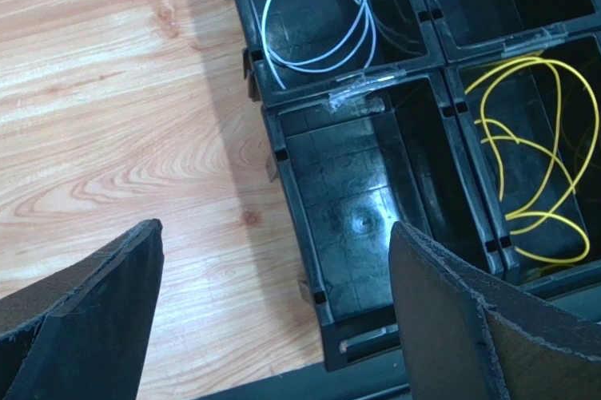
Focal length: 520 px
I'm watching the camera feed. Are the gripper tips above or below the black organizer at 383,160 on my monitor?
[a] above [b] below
b
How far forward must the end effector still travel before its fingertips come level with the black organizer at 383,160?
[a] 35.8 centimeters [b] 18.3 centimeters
b
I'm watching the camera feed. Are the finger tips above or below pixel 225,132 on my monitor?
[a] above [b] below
b
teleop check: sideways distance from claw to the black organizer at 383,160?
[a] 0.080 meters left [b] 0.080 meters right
b
